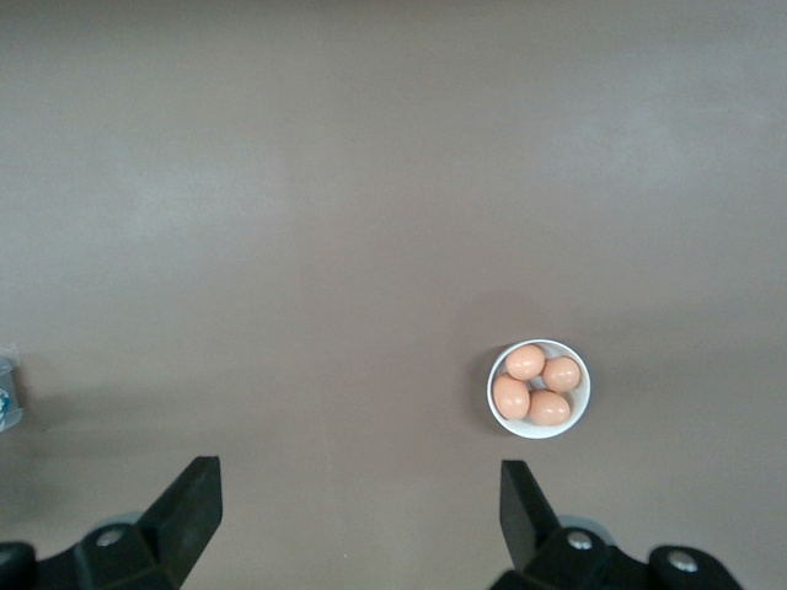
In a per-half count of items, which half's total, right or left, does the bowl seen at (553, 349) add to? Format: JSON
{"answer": "right"}
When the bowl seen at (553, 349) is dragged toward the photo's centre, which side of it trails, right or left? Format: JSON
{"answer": "right"}
